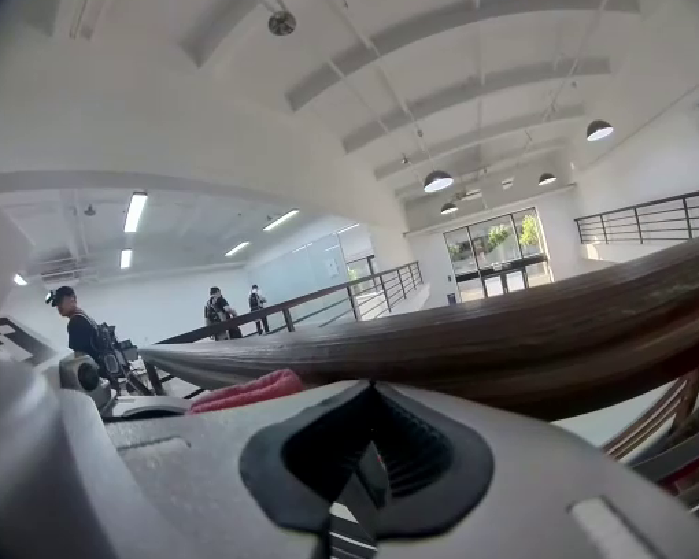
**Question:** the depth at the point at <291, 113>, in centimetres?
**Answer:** approximately 246 cm

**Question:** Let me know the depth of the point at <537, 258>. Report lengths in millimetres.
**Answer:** approximately 5079 mm

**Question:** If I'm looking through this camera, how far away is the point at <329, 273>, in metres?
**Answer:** approximately 5.53 m

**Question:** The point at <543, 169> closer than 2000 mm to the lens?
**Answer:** nope

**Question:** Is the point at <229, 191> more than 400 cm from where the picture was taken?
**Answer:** nope

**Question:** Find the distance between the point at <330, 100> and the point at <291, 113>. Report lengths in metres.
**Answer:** approximately 0.65 m

